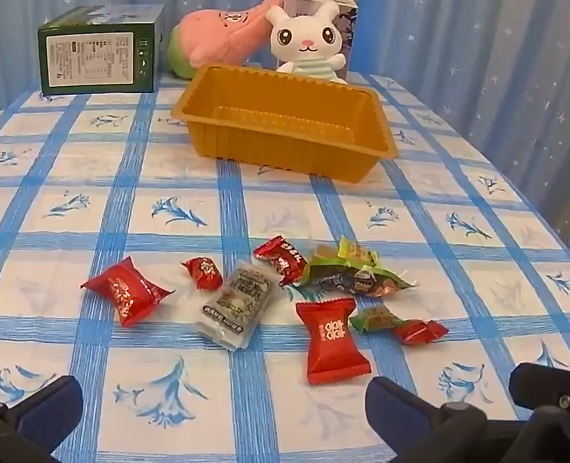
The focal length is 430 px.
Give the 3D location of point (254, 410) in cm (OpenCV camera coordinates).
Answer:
(-1.9, 12.4, 28.3)

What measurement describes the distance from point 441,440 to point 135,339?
0.920 feet

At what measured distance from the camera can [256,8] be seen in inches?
29.37

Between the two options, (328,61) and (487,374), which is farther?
(328,61)

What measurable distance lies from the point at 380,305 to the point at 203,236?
183mm

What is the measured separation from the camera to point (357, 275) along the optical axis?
37.7 cm

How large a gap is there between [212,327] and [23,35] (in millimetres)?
1139

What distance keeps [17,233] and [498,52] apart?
1.052m

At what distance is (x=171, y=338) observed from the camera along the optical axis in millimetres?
320

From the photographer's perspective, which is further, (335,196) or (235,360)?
(335,196)

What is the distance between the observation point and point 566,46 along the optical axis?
902 mm

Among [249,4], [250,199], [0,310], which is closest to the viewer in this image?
[0,310]

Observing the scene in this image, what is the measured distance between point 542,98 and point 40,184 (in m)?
1.177

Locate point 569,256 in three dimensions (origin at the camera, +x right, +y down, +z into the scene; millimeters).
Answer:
(406, 23, 520)

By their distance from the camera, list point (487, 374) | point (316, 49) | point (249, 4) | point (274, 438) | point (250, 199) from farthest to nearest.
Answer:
1. point (249, 4)
2. point (316, 49)
3. point (250, 199)
4. point (487, 374)
5. point (274, 438)

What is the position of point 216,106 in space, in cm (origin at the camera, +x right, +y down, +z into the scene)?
(-10.2, -19.7, 65.6)

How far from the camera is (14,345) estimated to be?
0.923 feet

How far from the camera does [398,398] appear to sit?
0.379 ft

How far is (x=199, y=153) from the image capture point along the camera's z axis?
0.543 metres

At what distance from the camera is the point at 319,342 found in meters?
0.319

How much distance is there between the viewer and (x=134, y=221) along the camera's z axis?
0.425 meters

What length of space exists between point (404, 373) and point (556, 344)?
200mm

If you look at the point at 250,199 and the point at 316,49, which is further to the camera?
the point at 316,49
